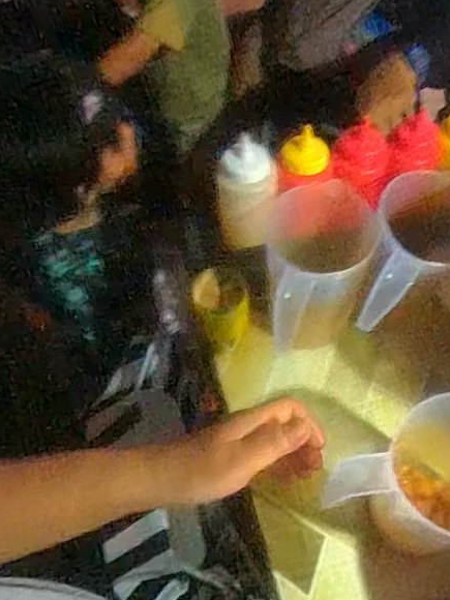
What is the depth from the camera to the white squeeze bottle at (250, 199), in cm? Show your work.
Edges: (242, 134), (252, 250)
True span parallel to the image plane ≈ 11.9 cm
Apparent span = √((252 - 242)² + (250 - 134)²) = 116 px
Focal length ≈ 580 px
Distance from the camera = focal length · true span / apparent span = 580 · 11.9 / 116 = 59.5 cm
